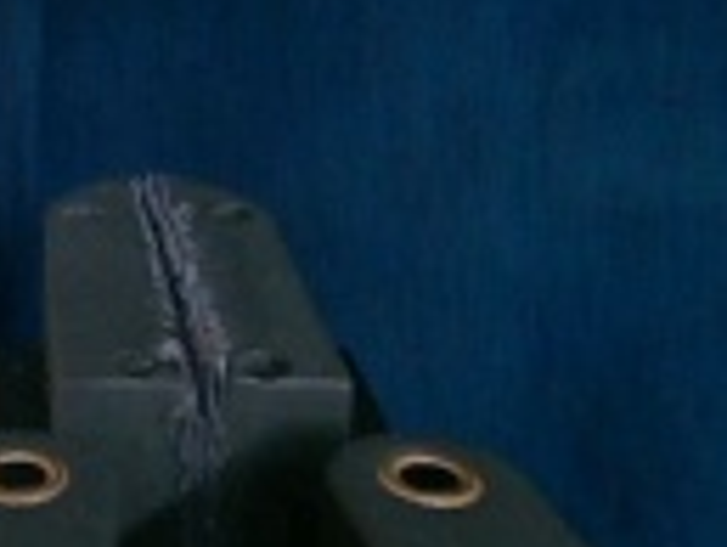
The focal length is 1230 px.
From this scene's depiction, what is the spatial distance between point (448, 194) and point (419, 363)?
24mm

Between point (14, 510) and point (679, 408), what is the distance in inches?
5.13

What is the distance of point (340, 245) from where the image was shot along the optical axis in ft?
0.55

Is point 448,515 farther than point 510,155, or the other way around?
point 510,155

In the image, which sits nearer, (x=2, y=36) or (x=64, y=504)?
(x=64, y=504)

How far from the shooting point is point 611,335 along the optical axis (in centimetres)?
18.1

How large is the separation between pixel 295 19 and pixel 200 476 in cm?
10.4

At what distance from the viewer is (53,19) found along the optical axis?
0.16 meters

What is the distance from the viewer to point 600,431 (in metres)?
0.18

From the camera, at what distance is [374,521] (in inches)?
2.84

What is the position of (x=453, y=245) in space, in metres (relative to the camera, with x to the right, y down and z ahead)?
(0.011, -0.004, 0.174)

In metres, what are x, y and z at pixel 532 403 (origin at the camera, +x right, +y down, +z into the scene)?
(0.021, 0.017, 0.176)

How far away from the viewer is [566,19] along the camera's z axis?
0.19 metres

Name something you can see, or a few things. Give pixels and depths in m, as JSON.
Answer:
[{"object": "blue cloth", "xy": [594, 93], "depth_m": 0.187}]

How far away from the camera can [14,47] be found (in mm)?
152

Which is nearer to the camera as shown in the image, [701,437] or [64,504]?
[64,504]

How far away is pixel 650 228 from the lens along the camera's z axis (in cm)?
18.6
